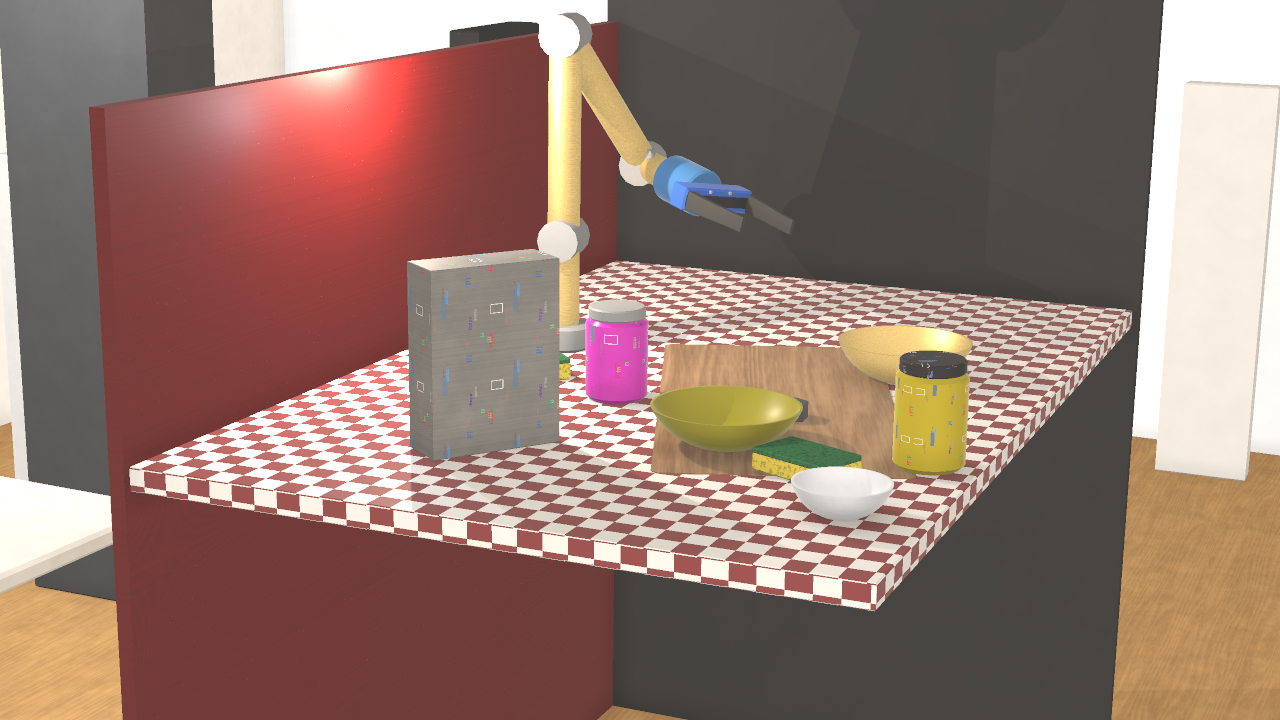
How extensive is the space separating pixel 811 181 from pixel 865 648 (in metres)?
0.786

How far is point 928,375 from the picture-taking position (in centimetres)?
219.8

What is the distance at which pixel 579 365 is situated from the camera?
2.694 m

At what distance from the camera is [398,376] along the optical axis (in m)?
2.627

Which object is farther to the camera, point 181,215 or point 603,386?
point 603,386

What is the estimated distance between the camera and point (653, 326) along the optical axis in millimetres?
2922

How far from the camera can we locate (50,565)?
297.4 centimetres

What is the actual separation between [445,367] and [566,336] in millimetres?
521

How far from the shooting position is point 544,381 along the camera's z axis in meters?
2.315

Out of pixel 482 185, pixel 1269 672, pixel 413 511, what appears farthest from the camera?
pixel 1269 672

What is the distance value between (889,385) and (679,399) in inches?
13.77

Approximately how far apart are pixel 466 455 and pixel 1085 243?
1209 millimetres

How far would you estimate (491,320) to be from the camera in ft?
7.422

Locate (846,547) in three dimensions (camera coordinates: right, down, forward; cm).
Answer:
(20.4, 18.5, 199.6)

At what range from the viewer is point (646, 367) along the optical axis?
251.6 centimetres

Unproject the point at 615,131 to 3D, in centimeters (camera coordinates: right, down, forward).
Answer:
(-3.4, -31.8, 281.3)

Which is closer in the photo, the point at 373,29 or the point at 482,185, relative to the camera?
the point at 482,185
